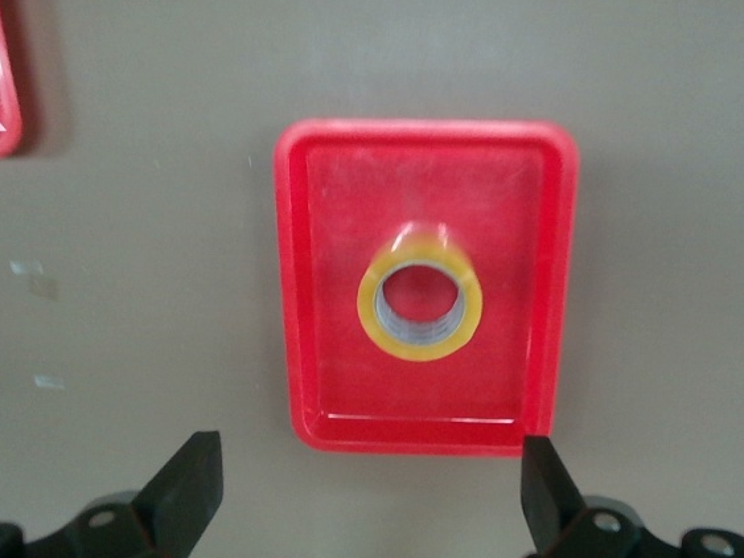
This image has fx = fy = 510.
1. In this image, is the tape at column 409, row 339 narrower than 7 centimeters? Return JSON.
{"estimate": false}
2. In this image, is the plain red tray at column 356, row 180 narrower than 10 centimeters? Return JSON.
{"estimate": false}
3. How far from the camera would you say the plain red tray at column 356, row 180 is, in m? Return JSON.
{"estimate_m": 0.479}
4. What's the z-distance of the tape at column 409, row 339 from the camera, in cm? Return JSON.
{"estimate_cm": 48.2}
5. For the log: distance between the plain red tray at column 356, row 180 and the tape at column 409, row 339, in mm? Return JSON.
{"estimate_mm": 157}
